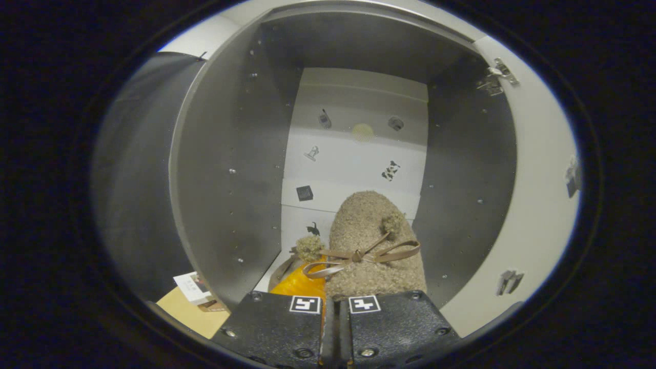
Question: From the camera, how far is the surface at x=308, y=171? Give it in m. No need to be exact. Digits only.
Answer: 0.37

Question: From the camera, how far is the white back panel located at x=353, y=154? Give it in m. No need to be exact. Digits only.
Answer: 0.36

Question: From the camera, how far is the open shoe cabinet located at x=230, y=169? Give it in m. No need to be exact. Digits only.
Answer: 0.19

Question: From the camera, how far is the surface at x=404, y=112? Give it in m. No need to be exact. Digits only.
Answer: 0.33

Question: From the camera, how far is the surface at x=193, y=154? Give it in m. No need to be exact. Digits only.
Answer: 0.12

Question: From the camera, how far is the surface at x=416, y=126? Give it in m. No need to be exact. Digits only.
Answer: 0.34

